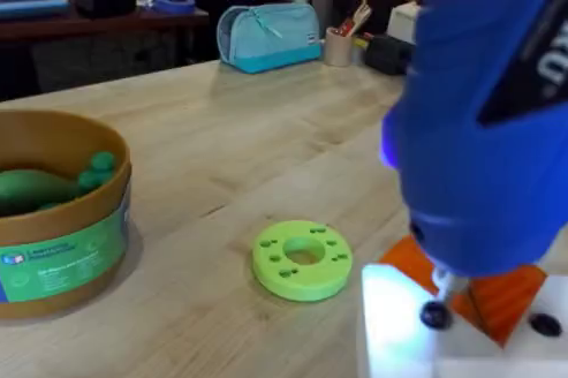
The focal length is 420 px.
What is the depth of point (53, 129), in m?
0.322
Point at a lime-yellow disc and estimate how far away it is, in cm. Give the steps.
Pixel: (302, 252)
Edge pixels: (252, 261), (351, 261)
Apparent size = 351 - 252 = 99 px
True size ≈ 8.4 cm
Depth = focal length × true size / apparent size = 420 × 8.4 / 99 = 35.6 cm
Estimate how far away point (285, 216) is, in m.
0.426
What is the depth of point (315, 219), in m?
0.431
